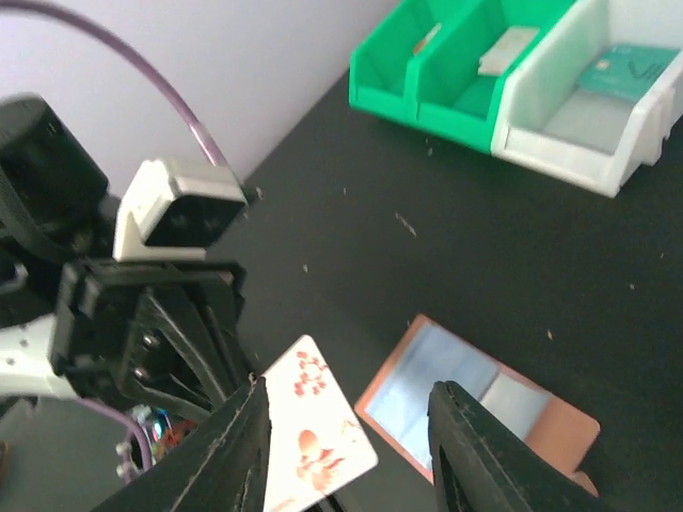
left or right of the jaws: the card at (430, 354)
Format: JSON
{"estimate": "right"}
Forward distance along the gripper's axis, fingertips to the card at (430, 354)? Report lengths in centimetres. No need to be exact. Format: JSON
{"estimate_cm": 21}
